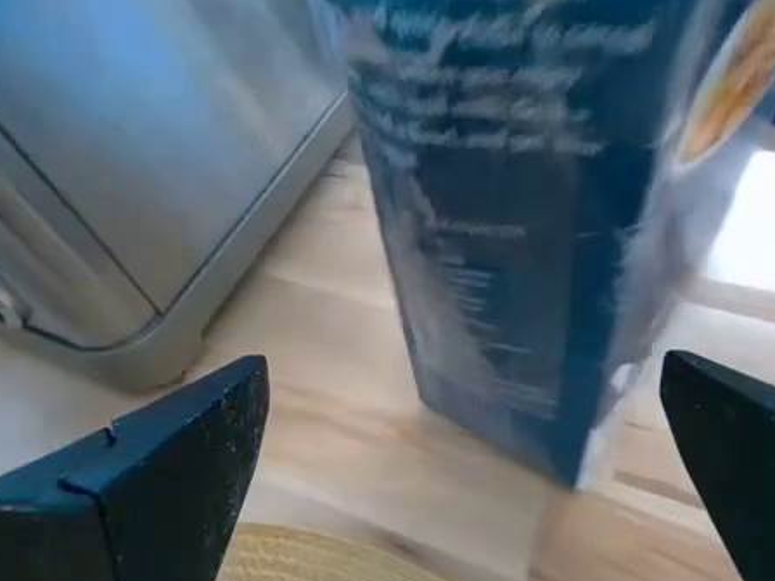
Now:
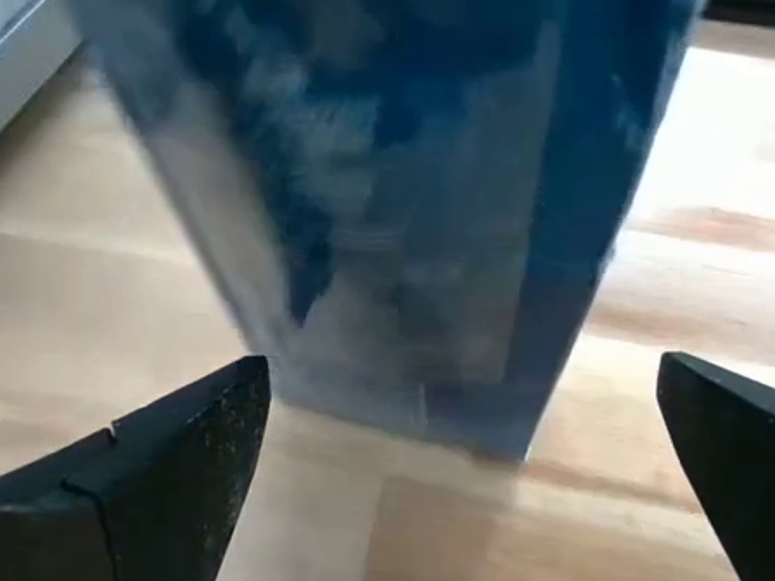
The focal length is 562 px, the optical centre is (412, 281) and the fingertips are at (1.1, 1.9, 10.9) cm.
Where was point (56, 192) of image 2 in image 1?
[315, 252]
